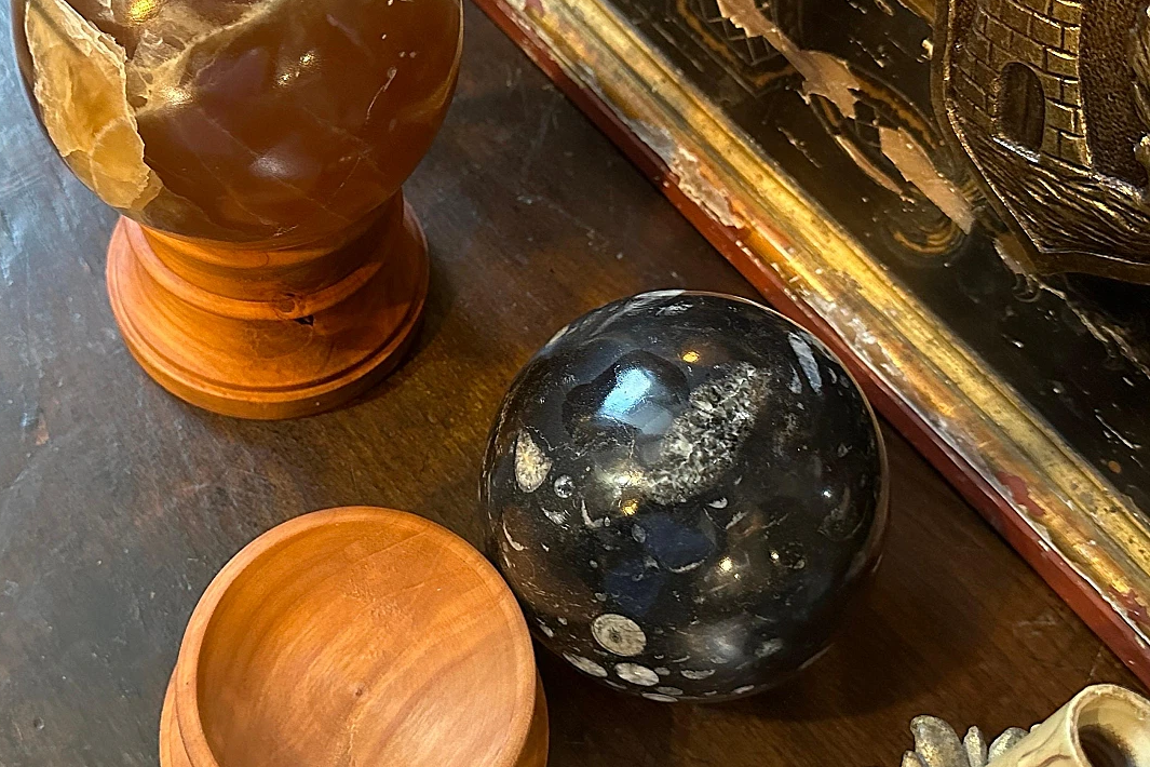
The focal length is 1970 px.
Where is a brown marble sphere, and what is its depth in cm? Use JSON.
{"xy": [234, 18], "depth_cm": 45.1}
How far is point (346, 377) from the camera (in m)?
0.564
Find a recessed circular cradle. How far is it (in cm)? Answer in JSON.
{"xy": [355, 724], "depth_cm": 49.6}
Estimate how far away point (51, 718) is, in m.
0.523
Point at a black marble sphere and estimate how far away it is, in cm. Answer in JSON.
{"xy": [685, 495], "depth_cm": 44.4}
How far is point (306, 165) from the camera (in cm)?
47.2
